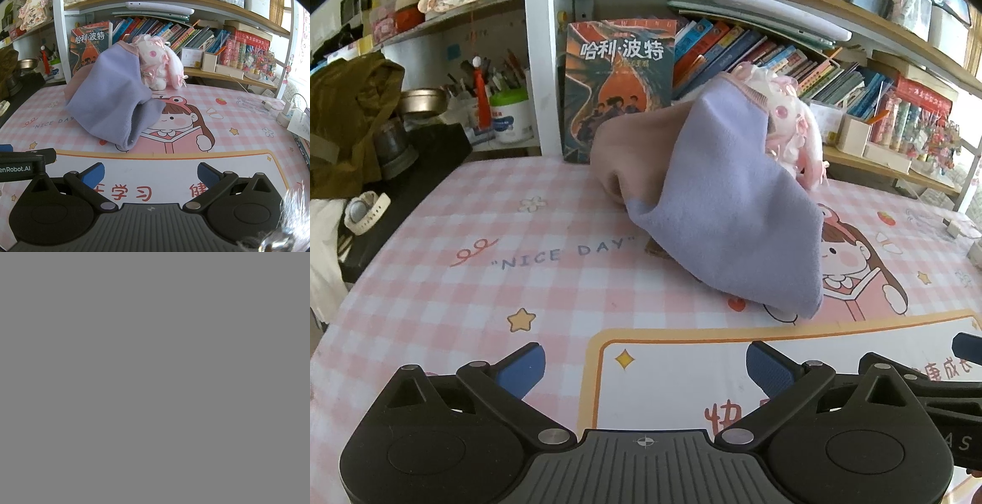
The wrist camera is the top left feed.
Input: How much further away from here is the plush rabbit at (161,64) than the desk mat at (242,139), in cm? Roughly is fine.
Output: 11 centimeters
Input: How far is the garment at (114,105) from me, looking through this camera, in cm? Roughly is fine.
Output: 27 centimeters
Input: Which of pixel (142,38) and pixel (60,96) is at the front, depth-wise?
Output: pixel (142,38)
